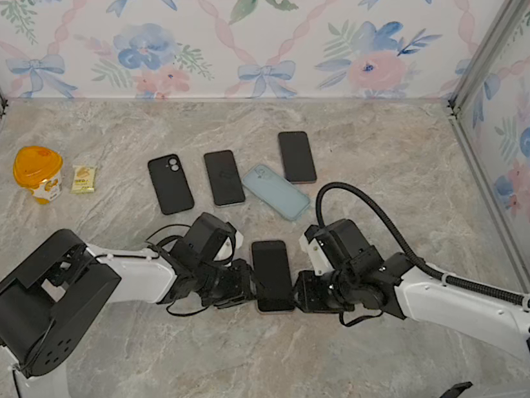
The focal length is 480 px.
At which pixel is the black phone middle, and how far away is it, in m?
(225, 183), 1.070 m
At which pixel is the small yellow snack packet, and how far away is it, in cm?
(84, 176), 106.9 cm
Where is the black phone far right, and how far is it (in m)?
(298, 167), 1.097 m
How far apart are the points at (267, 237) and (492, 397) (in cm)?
47.9
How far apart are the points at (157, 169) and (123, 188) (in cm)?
8.9
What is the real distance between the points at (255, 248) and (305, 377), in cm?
25.2
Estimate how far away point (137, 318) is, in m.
0.888
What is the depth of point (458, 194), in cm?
106.3
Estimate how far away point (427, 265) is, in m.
0.630
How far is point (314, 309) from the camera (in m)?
0.783
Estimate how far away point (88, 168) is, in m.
1.091
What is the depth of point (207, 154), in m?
1.121
